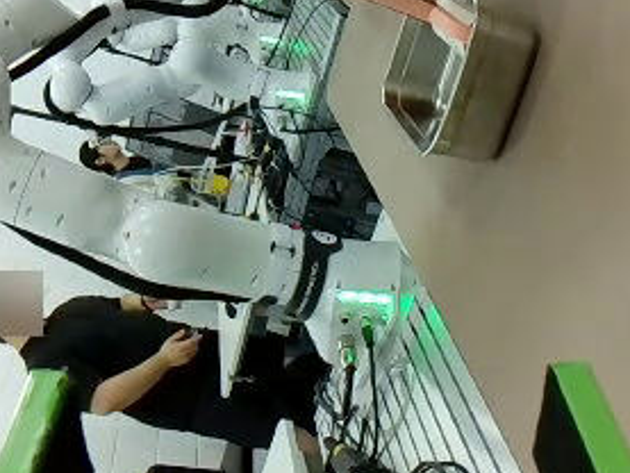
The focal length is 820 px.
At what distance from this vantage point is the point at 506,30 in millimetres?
571

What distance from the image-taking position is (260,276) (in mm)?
1111

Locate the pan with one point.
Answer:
(460, 76)

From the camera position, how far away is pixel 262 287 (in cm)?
112.0

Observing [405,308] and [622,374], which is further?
[405,308]

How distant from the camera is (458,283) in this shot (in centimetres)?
64.1

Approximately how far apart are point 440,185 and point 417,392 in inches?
15.74

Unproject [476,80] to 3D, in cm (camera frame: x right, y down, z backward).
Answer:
(11.4, -10.9, -56.9)

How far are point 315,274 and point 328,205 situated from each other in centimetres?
128.9

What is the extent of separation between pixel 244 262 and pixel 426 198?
40.4cm

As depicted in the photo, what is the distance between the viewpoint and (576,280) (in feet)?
1.569

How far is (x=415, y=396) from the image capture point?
104.0cm

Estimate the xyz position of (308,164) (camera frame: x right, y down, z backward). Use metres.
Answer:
(-0.019, -0.199, -2.304)

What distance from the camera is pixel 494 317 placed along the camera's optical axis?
1.865ft

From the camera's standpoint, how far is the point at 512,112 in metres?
0.605

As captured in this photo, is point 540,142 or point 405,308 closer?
point 540,142

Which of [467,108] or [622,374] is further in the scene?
[467,108]

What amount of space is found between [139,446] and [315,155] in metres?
2.064
